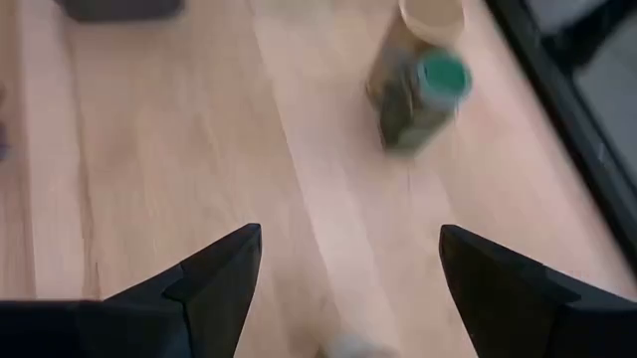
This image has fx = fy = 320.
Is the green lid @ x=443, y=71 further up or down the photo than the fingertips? up
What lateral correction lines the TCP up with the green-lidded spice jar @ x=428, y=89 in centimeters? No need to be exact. right 7
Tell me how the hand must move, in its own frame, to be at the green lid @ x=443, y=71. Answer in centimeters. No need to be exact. right 8, up 5 and forward 16
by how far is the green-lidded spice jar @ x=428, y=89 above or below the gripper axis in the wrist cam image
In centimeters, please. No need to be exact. up 3
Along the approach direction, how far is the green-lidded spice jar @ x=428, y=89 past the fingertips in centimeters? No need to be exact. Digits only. 15
